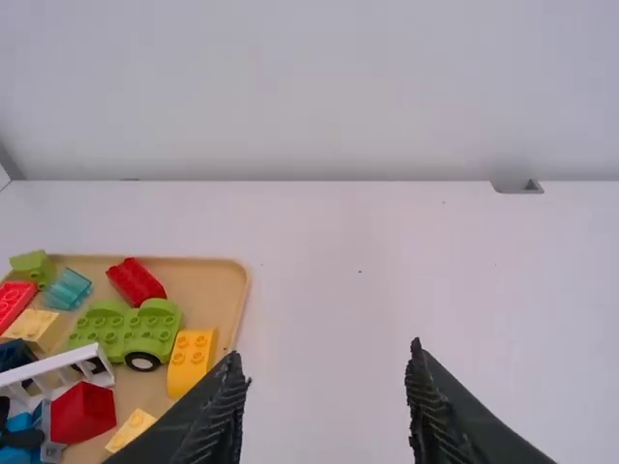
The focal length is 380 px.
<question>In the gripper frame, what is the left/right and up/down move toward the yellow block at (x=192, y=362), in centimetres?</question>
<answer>Go 10.4 cm left and 15.8 cm down.</answer>
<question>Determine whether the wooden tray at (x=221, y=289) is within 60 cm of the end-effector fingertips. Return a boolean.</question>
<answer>true</answer>
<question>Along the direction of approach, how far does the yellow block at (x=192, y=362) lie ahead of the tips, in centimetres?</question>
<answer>Around 16.3 cm to go.</answer>
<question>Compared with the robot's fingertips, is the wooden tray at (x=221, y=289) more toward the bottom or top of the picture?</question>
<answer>The wooden tray at (x=221, y=289) is closer to the top edge than the robot's fingertips.</answer>
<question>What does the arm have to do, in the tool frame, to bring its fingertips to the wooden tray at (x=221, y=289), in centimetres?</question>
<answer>It's 10.2 cm left, 15.2 cm down and 26.0 cm forward in the gripper's frame.</answer>
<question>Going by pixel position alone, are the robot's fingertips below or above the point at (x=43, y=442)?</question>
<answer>The robot's fingertips appear above the point at (x=43, y=442) in the picture.</answer>
